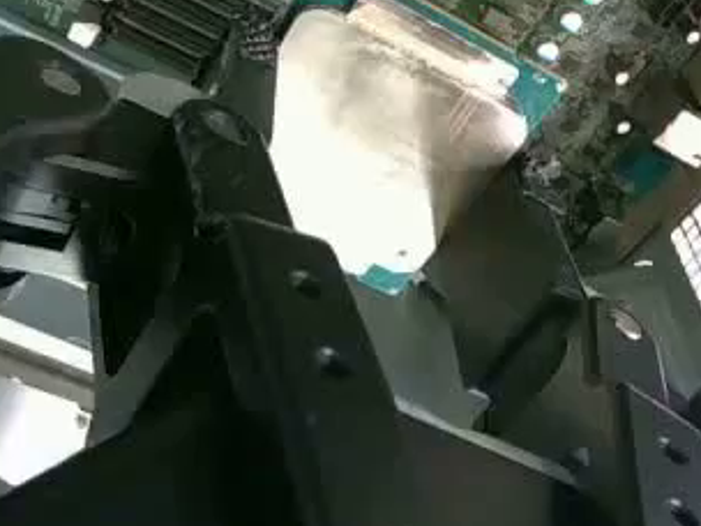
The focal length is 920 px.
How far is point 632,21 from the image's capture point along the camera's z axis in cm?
33.1

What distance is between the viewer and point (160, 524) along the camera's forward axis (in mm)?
68

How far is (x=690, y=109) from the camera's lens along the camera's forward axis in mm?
325

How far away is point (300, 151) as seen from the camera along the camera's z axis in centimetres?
13.9

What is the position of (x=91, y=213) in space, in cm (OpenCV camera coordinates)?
(-3.0, -0.6, 10.6)

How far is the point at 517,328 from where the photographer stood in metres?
0.124

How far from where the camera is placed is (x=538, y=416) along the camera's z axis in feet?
0.348

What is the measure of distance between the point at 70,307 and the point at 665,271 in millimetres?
213

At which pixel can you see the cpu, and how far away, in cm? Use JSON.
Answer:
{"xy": [379, 130], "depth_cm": 14.2}

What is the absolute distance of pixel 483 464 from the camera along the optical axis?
8.8 cm

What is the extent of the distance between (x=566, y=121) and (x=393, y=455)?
0.995 ft

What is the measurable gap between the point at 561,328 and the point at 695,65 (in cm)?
25.2

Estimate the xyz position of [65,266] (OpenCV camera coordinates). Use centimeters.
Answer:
(-3.4, 0.0, 10.7)

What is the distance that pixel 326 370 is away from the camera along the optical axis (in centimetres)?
8.0

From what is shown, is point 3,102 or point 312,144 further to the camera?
point 312,144

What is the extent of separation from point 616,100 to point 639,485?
0.286 m

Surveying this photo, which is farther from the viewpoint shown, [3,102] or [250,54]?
[250,54]

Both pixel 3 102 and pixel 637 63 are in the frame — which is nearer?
pixel 3 102
